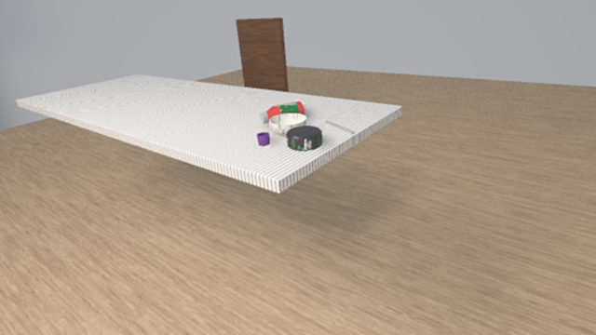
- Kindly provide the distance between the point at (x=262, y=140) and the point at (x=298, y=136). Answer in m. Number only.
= 0.099
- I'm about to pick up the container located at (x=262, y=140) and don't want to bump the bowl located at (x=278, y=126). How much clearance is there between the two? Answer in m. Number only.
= 0.024
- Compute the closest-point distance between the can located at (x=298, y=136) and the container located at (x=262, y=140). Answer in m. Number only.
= 0.043
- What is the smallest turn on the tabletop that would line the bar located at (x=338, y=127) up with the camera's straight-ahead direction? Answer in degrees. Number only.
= 27
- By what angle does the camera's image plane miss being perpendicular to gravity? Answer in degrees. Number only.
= 65
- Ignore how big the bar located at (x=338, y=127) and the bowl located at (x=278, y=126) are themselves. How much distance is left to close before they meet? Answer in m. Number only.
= 0.078
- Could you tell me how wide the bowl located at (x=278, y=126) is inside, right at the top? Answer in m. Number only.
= 0.093
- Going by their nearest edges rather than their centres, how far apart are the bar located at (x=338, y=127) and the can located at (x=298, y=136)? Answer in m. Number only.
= 0.086
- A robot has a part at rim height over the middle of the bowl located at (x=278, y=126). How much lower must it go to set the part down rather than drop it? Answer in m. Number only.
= 0.038
